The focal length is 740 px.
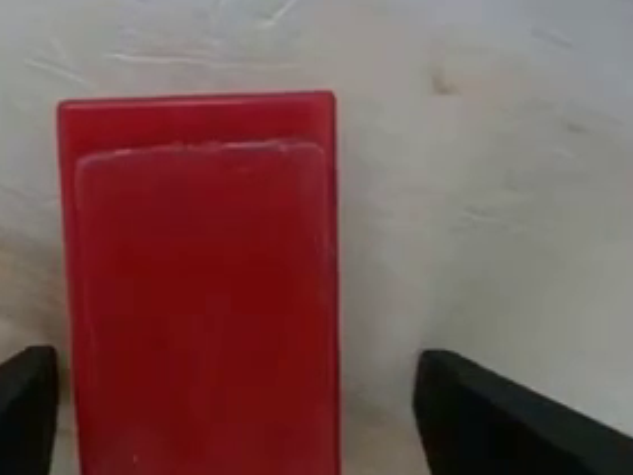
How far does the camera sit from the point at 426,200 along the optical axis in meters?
0.105

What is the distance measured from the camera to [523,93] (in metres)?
0.106

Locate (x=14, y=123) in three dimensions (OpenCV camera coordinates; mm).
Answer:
(-40, -15, 93)

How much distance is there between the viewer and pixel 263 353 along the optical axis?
0.086 m

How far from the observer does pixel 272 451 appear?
8.8 cm

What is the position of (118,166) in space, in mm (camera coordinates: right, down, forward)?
(-22, -8, 80)

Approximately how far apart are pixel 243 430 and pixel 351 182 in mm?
37

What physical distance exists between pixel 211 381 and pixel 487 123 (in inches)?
2.02

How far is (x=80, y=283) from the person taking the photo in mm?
81

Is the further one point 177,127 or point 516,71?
point 516,71

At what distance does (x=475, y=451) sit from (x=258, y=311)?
0.033 metres

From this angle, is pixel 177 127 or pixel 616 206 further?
pixel 616 206

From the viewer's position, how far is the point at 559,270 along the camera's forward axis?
4.36 inches

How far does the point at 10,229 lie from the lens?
0.312ft

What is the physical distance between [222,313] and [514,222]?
0.150 feet

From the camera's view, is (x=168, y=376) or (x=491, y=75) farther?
(x=491, y=75)

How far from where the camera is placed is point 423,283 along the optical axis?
0.107 m
